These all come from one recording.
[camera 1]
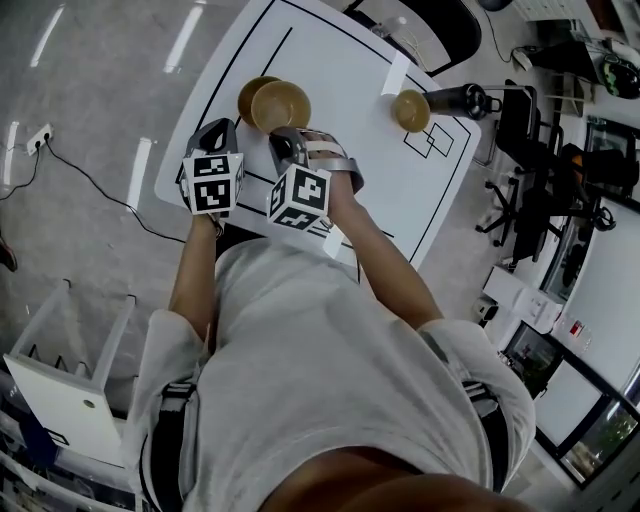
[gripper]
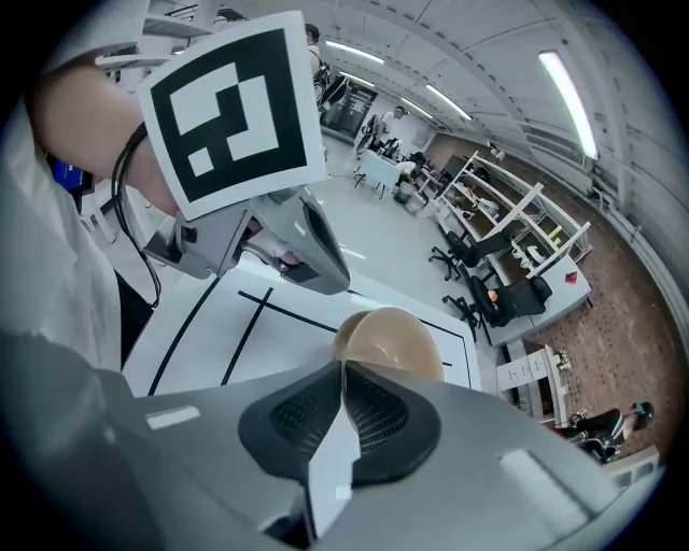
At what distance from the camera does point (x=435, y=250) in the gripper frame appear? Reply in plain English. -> I'd say 2.50 metres.
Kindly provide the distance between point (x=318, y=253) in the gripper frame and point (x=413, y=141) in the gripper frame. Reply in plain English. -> The distance is about 6.99 metres.
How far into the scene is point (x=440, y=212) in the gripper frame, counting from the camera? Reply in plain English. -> Point (x=440, y=212) in the gripper frame sits about 3.79 metres away.
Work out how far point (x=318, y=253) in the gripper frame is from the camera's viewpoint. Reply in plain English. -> Maybe 0.12 metres.
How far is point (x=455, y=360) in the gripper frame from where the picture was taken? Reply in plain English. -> Its depth is about 0.28 metres.
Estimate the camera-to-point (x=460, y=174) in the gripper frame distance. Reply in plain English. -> About 2.92 metres from the camera.
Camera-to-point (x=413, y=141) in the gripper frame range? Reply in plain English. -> 4.49 metres, roughly.
